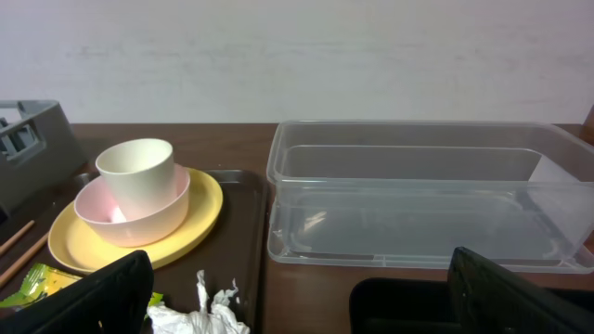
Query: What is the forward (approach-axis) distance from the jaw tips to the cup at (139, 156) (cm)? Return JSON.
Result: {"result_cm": 23.3}
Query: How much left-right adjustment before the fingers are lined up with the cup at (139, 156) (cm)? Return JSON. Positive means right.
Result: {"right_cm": -17.3}
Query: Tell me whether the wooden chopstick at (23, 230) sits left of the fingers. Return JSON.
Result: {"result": true}
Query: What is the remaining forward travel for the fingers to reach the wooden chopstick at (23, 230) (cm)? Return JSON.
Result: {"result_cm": 20.9}
